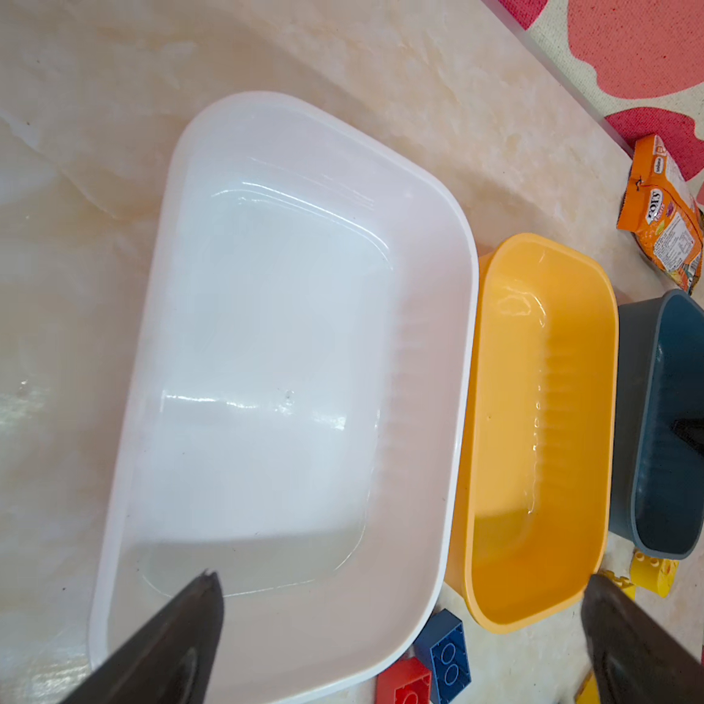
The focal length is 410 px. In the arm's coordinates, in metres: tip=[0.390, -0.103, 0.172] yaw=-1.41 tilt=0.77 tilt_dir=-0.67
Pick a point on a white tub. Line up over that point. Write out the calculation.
White tub: at (289, 457)
Where the gripper would land: (228, 466)
Offset right in the image ~ 0.033 m
Offset up in the image ~ 0.000 m
Image right, in the arm's axes = (cos(yaw), sin(yaw)) = (cos(-1.41), sin(-1.41)) = (0.160, -0.987)
Image up, in the arm's axes = (-sin(yaw), cos(yaw)) = (0.987, 0.160)
Move = offset right * image right + offset up * image up = 0.033 * (0.160, -0.987) + 0.000 * (0.987, 0.160) = (0.005, -0.033) m
Goal = tip + move = (0.390, -0.103) + (0.005, -0.033) = (0.395, -0.136) m
Distance to move = sqrt(0.005**2 + (-0.033)**2) = 0.033 m
Already lined up (within 0.02 m)? 0.033 >= 0.02, so no
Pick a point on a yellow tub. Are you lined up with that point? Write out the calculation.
Yellow tub: at (538, 432)
Where the gripper would land: (228, 466)
Offset right in the image ~ 0.264 m
Offset up in the image ~ -0.006 m, after correcting for the viewing angle (in raw pixels, the point is above the landing spot)
Image right, in the arm's axes = (cos(yaw), sin(yaw)) = (cos(-1.41), sin(-1.41)) = (0.160, -0.987)
Image up, in the arm's axes = (-sin(yaw), cos(yaw)) = (0.987, 0.160)
Move = offset right * image right + offset up * image up = 0.264 * (0.160, -0.987) + (-0.006) * (0.987, 0.160) = (0.036, -0.262) m
Goal = tip + move = (0.390, -0.103) + (0.036, -0.262) = (0.426, -0.365) m
Distance to move = sqrt(0.036**2 + (-0.262)**2) = 0.264 m
Lined up (within 0.02 m)? 0.264 >= 0.02, so no
